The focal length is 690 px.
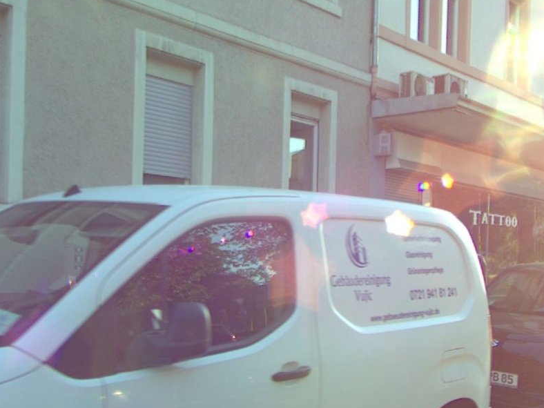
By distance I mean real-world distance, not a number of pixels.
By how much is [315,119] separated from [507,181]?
6.38m

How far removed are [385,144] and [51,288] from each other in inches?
408

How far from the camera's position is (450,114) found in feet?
40.8

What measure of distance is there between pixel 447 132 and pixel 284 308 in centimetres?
1150

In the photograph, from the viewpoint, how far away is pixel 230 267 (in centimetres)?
315

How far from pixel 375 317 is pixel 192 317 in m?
0.88

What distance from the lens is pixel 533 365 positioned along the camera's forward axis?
294 inches

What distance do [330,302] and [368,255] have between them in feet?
1.42

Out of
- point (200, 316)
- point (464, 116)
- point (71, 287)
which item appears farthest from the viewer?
point (464, 116)

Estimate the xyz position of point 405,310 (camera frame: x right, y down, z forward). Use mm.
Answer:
(648, 523, 3641)

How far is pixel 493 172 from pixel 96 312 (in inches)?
507

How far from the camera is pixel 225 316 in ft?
10.5

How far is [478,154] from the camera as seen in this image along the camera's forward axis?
49.3 feet

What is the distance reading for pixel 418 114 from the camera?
12310 millimetres

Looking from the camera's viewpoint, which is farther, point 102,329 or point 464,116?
point 464,116

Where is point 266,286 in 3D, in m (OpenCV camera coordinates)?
(-0.03, 0.34, 2.99)

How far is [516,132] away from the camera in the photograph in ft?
46.5

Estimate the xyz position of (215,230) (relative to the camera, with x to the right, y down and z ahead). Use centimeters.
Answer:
(-24, 11, 293)

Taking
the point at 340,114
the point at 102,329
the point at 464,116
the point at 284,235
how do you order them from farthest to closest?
the point at 464,116 > the point at 340,114 > the point at 102,329 > the point at 284,235

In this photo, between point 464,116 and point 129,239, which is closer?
point 129,239

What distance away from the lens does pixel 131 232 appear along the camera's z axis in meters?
2.37

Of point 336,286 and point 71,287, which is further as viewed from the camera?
point 336,286

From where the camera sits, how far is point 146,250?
2.45m
